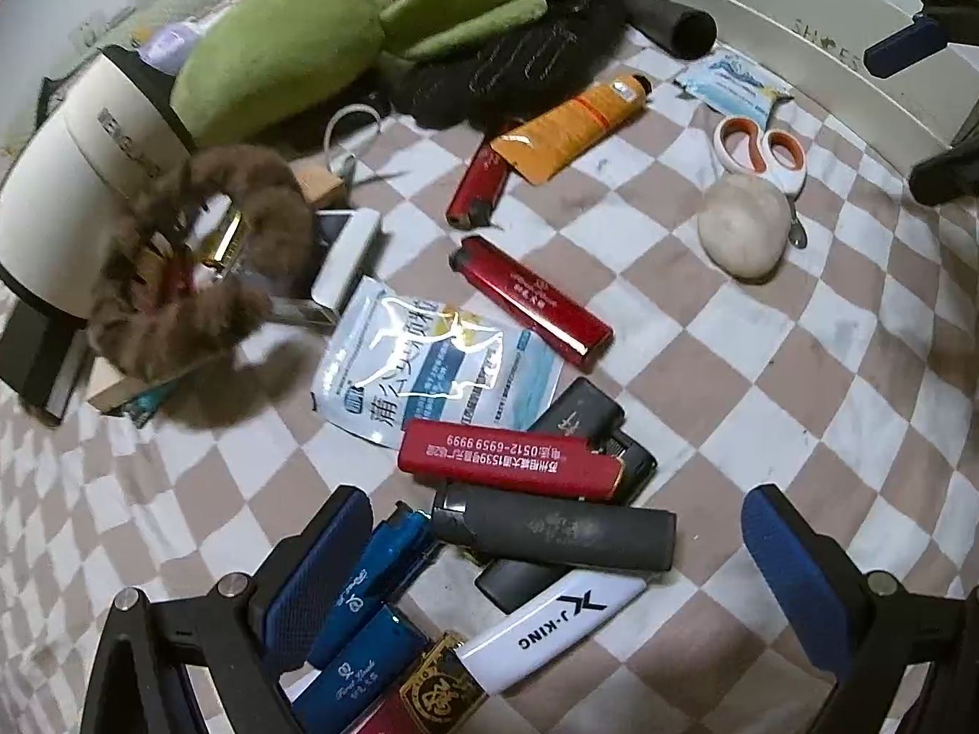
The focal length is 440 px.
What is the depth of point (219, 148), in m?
0.182
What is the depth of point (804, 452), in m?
0.157
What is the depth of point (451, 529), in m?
0.137
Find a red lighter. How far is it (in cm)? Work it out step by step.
Position in the image: (494, 273)
Edge pixels: (515, 318), (544, 279)
Size in pixels = sqrt((544 - 515)^2 + (318 - 279)^2) = 49 px
Actual size: about 2.1 cm
Distance = focal length * actual size / size in pixels = 440 * 2.1 / 49 = 18.9 cm
